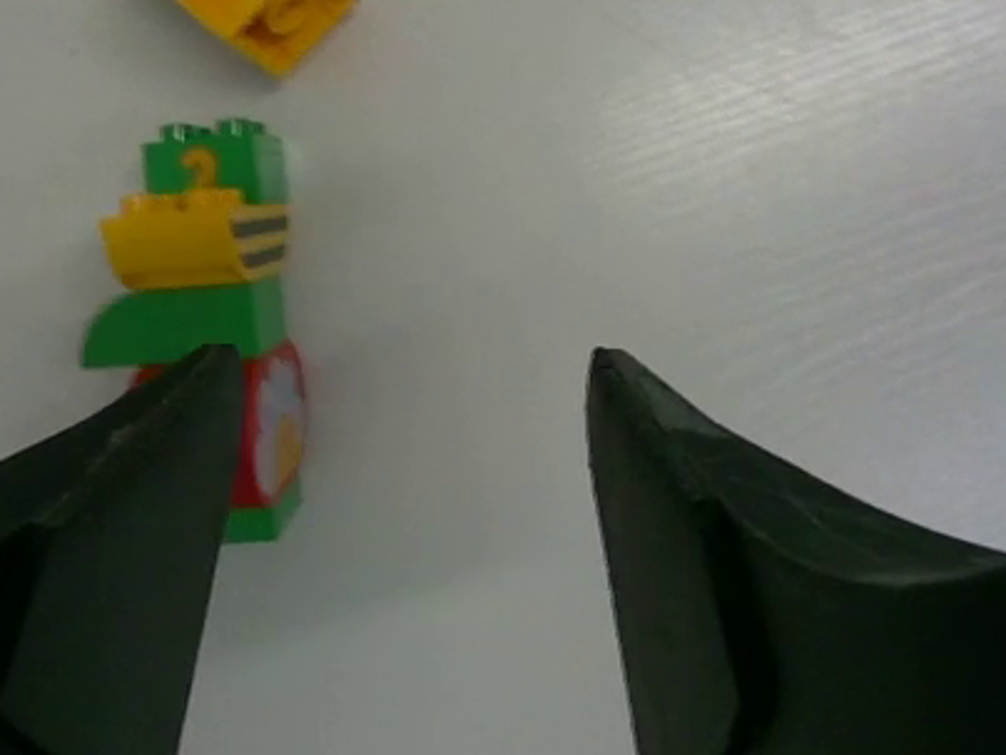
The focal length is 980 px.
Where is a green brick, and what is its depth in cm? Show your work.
Position in the image: (237, 155)
Edge pixels: (145, 161), (282, 161)
Apparent size = 282 - 145 = 137 px
Actual size ≈ 3.7 cm
Distance = focal length * actual size / apparent size = 980 * 3.7 / 137 = 26.5 cm
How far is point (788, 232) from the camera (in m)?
0.28
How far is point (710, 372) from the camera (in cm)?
28.5
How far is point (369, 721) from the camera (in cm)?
30.0
